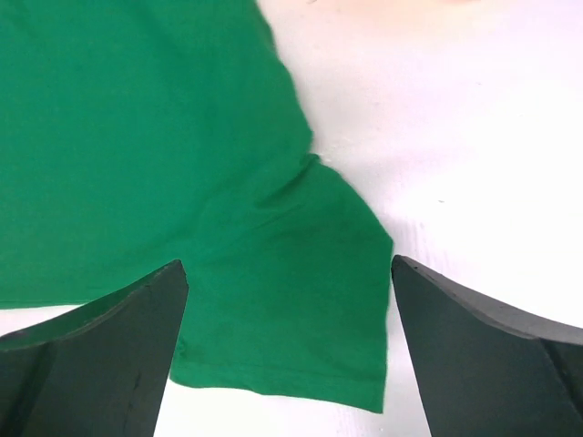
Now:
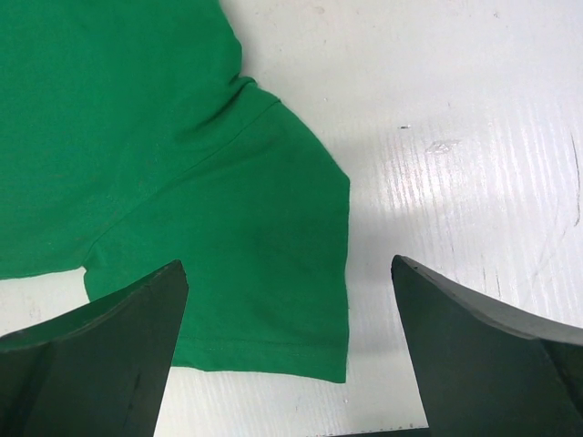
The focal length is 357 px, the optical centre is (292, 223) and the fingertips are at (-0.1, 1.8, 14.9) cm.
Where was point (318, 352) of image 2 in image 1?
[359, 384]
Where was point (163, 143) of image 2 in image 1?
[240, 203]
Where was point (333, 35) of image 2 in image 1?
[385, 124]
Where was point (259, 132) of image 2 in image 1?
[321, 199]
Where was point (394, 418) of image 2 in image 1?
out of view
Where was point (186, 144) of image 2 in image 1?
[260, 205]
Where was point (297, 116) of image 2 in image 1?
[352, 187]
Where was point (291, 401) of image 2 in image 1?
[334, 426]
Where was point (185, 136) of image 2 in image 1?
[260, 199]
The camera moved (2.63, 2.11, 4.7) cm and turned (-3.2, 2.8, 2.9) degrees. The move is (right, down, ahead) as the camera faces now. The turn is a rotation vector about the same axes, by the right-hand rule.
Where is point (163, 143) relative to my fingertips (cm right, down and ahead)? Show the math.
Match in image 1: (240, 203)
Lens distortion: small
Without the rotation = (240, 203) rotated by (3.2, -2.8, -2.9) degrees = (220, 186)
Disparity in x = 220 - 163 = 57 px
Pixels from centre = 220 - 292 = -72 px
Depth = (focal length * move right - pixels from centre * move ahead) / disparity = (357 * 2.63 - (-72) * 4.7) / 57 = (938.91 - (-338.4)) / 57 = 1277.31 / 57 = 22.4 cm
Right of the camera = (x - centre x) * depth / focal length = (163 - 292) * 22.4 / 357 = -8.1 cm
Down from the camera = (y - centre y) * depth / focal length = (143 - 223) * 22.4 / 357 = -5.0 cm
Offset = (right, down, depth) - fingertips = (-8.1, -5.0, 22.4) - (-0.1, 1.8, 14.9) = (-8.0, -6.8, 7.5) cm
Between the fingers? no
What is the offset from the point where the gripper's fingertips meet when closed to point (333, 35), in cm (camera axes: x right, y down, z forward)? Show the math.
Match in image 1: (385, 124)
Lens distortion: small
Without the rotation = (385, 124) rotated by (3.2, -2.8, -2.9) degrees = (362, 99)
Disparity in y = 99 - 35 = 64 px
Pixels from centre = 99 - 223 = -124 px
Depth = (focal length * move down - pixels from centre * move ahead) / disparity = (357 * 2.11 - (-124) * 4.7) / 64 = (753.27 - (-582.8)) / 64 = 1336.07 / 64 = 20.9 cm
Right of the camera = (x - centre x) * depth / focal length = (333 - 292) * 20.9 / 357 = 2.4 cm
Down from the camera = (y - centre y) * depth / focal length = (35 - 223) * 20.9 / 357 = -11.0 cm
Offset = (right, down, depth) - fingertips = (2.4, -11.0, 20.9) - (-0.1, 1.8, 14.9) = (2.5, -12.8, 6.0) cm
Between the fingers? no
